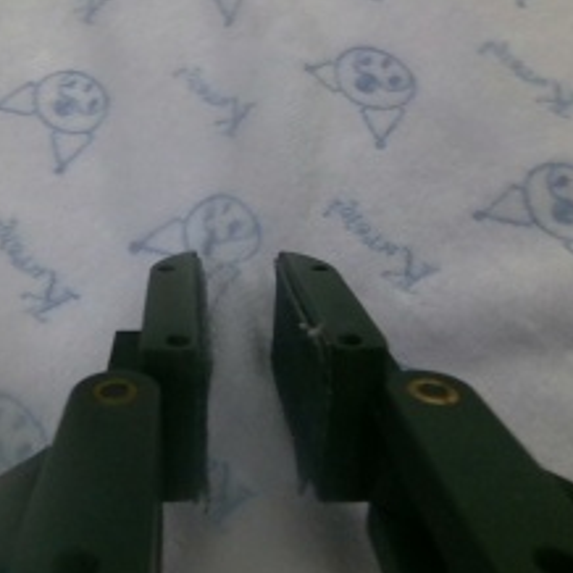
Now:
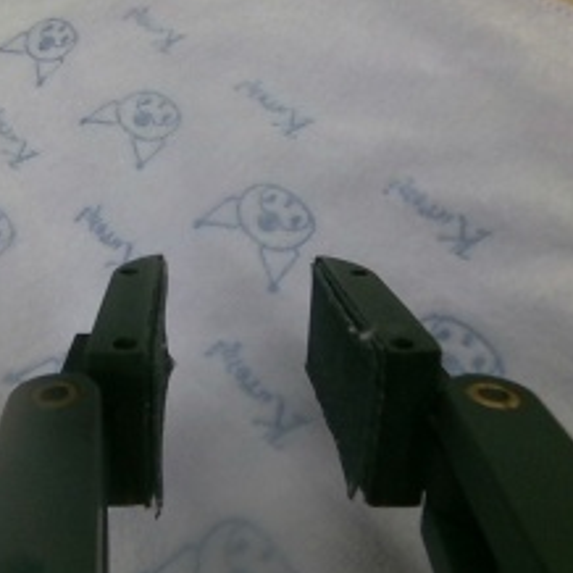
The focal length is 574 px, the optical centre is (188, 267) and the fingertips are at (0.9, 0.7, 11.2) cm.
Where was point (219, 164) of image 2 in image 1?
[155, 171]
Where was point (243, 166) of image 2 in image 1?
[183, 176]
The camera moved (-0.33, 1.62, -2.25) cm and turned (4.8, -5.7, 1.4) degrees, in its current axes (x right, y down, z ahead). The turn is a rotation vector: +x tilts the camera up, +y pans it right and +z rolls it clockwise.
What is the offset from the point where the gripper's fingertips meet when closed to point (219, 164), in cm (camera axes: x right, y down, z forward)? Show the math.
Same point in image 1: (155, 171)
Lens distortion: small
With the camera's turn undone = (155, 171) rotated by (-4.8, 5.7, -1.4) degrees = (211, 220)
Disparity in y = 220 − 164 = 56 px
Pixels from centre = 220 − 267 = -47 px
Depth = (focal length × move down − pixels from centre × move ahead) / disparity = (574 × 1.62 − (-47) × (-2.25)) / 56 = (929.88 − 105.75) / 56 = 824.13 / 56 = 14.7 cm
Right of the camera = (x − centre x) × depth / focal length = (219 − 188) × 14.7 / 574 = 0.8 cm
Down from the camera = (y − centre y) × depth / focal length = (164 − 267) × 14.7 / 574 = -2.6 cm
Offset = (right, down, depth) − fingertips = (0.8, -2.6, 14.7) − (0.9, 0.7, 11.2) = (-0.1, -3.3, 3.5) cm
Between the fingers? no
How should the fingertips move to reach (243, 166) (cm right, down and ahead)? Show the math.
Same point in image 1: (183, 176)
Lens distortion: small
With the camera's turn undone = (183, 176) rotated by (-4.8, 5.7, -1.4) degrees = (238, 224)
Disparity in y = 224 − 166 = 58 px
Pixels from centre = 224 − 267 = -43 px
Depth = (focal length × move down − pixels from centre × move ahead) / disparity = (574 × 1.62 − (-43) × (-2.25)) / 58 = (929.88 − 96.75) / 58 = 833.13 / 58 = 14.4 cm
Right of the camera = (x − centre x) × depth / focal length = (243 − 188) × 14.4 / 574 = 1.4 cm
Down from the camera = (y − centre y) × depth / focal length = (166 − 267) × 14.4 / 574 = -2.5 cm
Offset = (right, down, depth) − fingertips = (1.4, -2.5, 14.4) − (0.9, 0.7, 11.2) = (0.5, -3.2, 3.2) cm
Between the fingers? no
